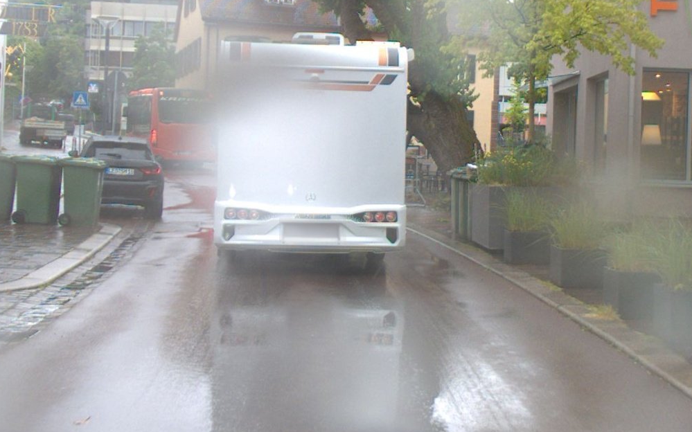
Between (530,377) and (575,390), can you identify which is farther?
(530,377)

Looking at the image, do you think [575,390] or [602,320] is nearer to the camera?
[575,390]

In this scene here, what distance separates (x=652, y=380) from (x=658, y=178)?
16.8m

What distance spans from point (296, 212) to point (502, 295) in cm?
263

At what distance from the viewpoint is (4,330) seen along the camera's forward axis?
9.10 metres

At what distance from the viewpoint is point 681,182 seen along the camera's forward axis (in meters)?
23.5

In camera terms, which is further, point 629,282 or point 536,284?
point 536,284

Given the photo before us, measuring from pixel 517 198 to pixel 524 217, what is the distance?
0.29m

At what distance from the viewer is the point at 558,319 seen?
9941mm

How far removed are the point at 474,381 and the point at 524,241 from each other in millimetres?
6977

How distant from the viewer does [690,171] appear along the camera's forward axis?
23565mm

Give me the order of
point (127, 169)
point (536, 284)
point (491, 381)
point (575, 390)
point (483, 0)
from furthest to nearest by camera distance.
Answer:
1. point (127, 169)
2. point (483, 0)
3. point (536, 284)
4. point (491, 381)
5. point (575, 390)

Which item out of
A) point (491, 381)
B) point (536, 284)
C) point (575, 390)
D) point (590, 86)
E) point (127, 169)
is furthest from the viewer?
point (590, 86)

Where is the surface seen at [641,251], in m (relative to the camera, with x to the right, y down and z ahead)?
(2.54, 0.29, 9.54)

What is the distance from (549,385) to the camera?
7146 millimetres

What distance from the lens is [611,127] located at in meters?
24.2

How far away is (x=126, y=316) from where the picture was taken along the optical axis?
964 cm

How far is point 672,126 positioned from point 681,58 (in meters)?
5.42

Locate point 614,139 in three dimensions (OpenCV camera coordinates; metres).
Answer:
(5.77, -1.56, 23.86)

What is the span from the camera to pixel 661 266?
9.86 m

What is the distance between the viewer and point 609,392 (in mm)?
6981

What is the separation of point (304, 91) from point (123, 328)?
177 inches

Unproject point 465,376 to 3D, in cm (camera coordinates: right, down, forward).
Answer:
(79, 102, 747)
